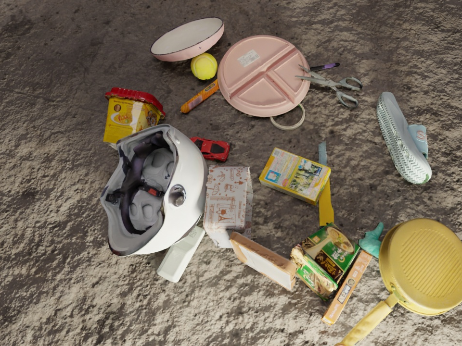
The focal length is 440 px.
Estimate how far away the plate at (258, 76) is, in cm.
107.7
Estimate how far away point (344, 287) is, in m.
0.871
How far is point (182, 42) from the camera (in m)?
1.063
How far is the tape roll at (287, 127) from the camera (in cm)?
106.6
